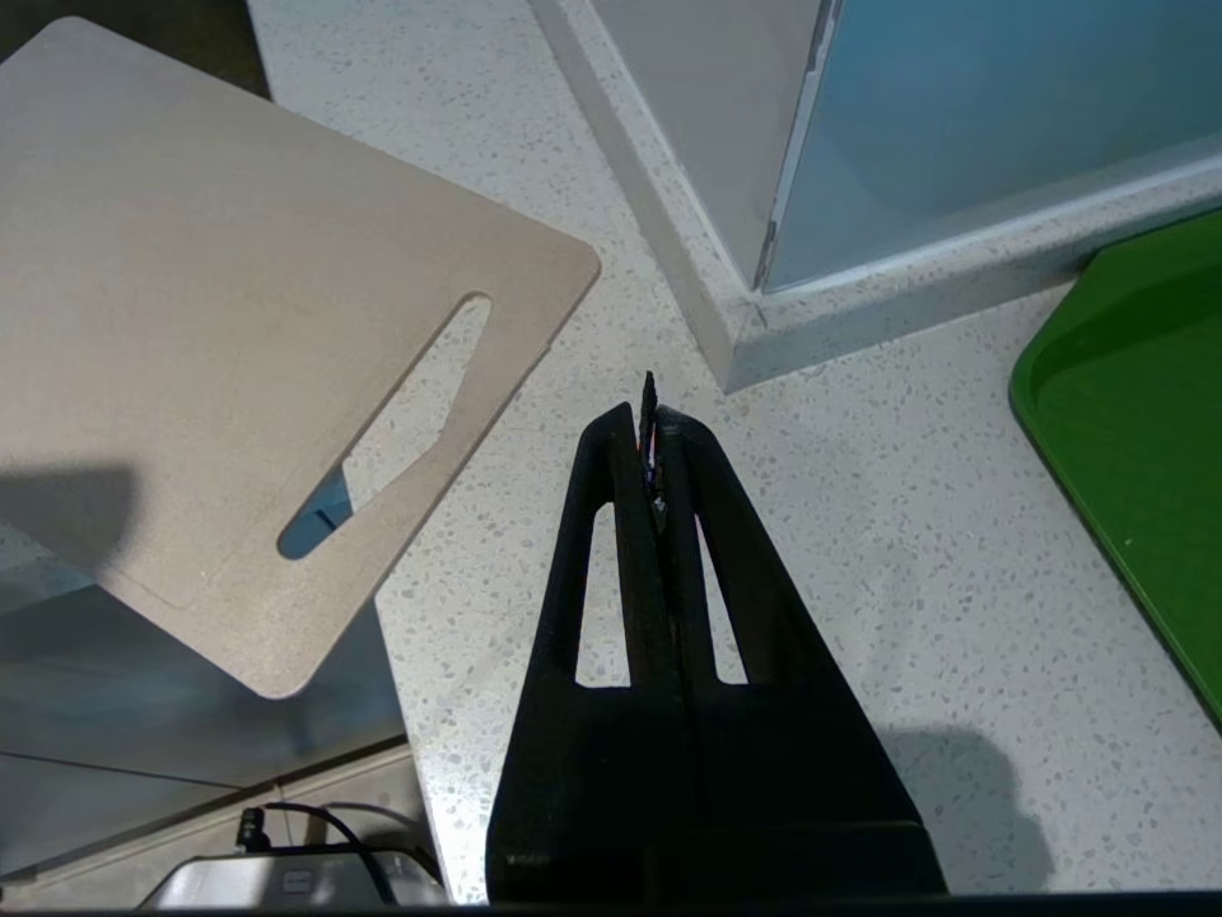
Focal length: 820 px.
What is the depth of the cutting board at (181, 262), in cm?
40.8
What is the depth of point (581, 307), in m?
0.383
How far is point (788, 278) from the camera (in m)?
0.314
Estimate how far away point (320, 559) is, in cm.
33.6
